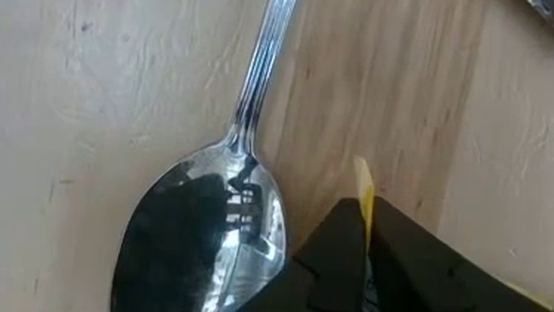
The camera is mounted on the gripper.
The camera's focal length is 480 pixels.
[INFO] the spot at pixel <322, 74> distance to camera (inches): 4.7
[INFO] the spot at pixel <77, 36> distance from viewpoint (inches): 4.6
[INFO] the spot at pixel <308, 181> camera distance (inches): 4.8
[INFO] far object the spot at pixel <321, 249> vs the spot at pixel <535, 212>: spot at pixel <535, 212>
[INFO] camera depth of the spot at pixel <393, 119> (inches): 4.8
